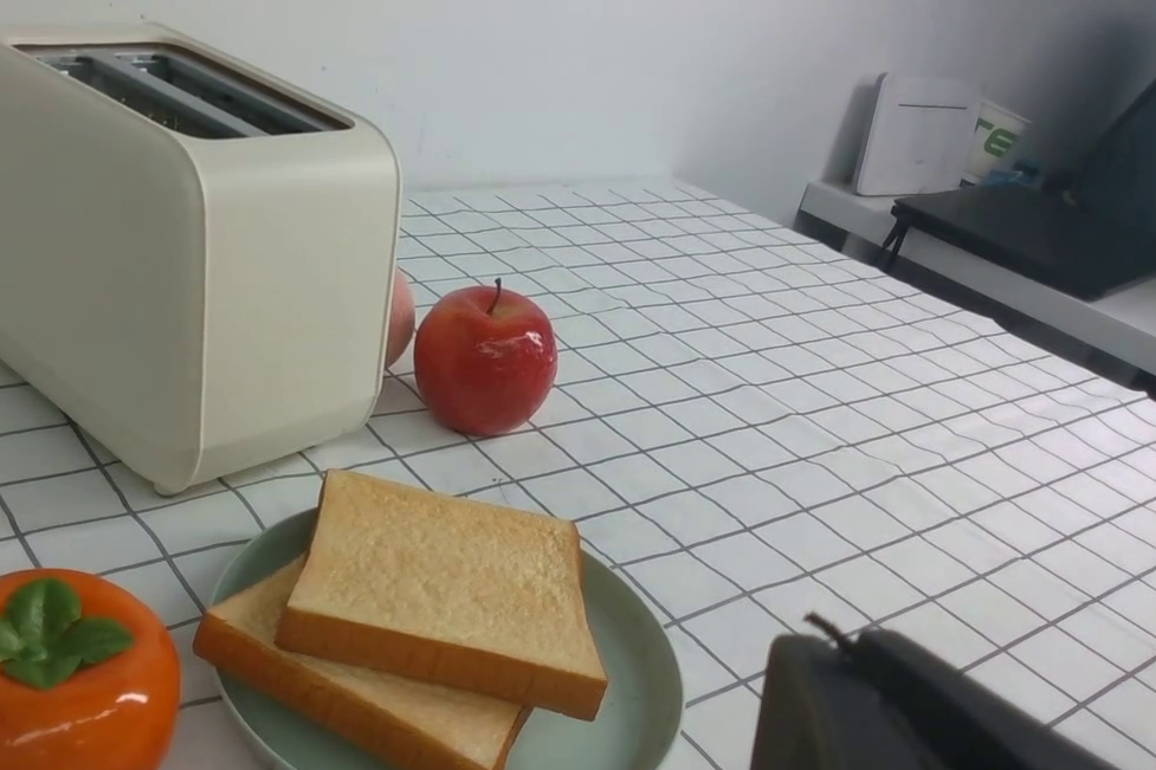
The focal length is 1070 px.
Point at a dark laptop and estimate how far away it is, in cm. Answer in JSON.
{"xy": [1080, 238], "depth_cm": 122.5}
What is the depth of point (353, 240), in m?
0.467
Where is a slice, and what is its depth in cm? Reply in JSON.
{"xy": [439, 593], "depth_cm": 39.7}
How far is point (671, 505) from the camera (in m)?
0.564
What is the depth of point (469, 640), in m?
0.375
